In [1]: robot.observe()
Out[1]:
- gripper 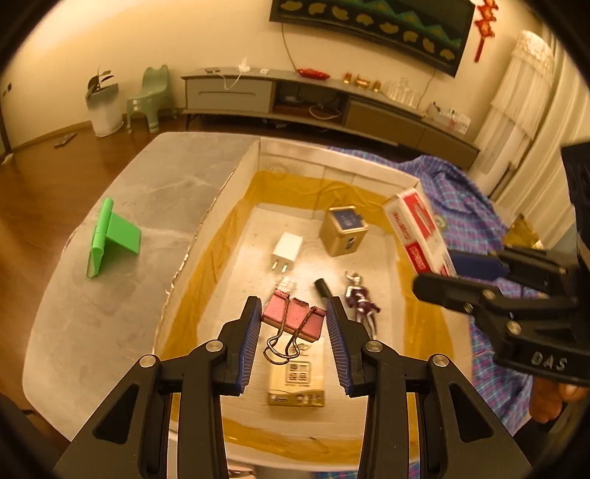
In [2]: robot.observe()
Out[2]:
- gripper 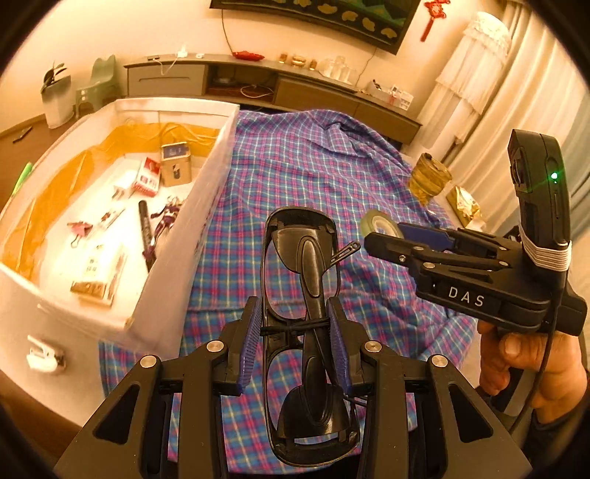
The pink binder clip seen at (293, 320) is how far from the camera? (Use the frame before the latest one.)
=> I'd estimate 113 mm.
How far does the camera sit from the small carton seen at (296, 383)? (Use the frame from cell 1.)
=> Roughly 183 mm from the viewpoint.
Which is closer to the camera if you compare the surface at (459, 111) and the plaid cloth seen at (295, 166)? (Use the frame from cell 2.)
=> The plaid cloth seen at (295, 166) is closer to the camera.
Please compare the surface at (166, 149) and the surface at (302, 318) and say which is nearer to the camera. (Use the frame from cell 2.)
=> The surface at (302, 318) is nearer.
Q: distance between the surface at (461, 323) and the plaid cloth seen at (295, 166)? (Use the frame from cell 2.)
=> roughly 400 mm
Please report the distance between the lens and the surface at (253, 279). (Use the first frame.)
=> Depth: 277 mm.
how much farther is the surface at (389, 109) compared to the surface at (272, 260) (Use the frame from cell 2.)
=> Roughly 1249 mm farther from the camera.
